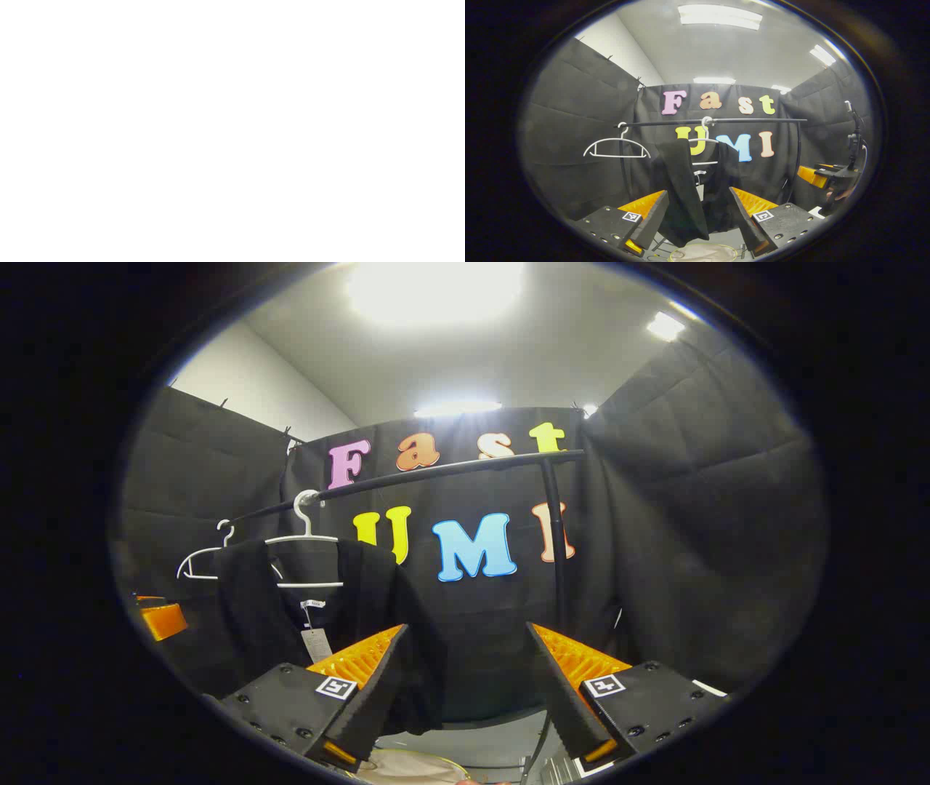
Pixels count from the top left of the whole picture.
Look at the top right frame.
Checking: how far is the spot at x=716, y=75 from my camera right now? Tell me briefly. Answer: The depth of the spot at x=716, y=75 is 122.9 inches.
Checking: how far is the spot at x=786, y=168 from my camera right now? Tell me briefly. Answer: The depth of the spot at x=786, y=168 is 29.7 inches.
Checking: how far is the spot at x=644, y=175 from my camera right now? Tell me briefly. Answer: The depth of the spot at x=644, y=175 is 40.0 inches.
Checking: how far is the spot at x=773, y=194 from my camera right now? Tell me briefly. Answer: The depth of the spot at x=773, y=194 is 28.8 inches.
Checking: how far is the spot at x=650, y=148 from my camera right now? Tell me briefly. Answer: The depth of the spot at x=650, y=148 is 44.2 inches.
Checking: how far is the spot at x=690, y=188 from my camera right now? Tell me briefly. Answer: The depth of the spot at x=690, y=188 is 11.4 inches.
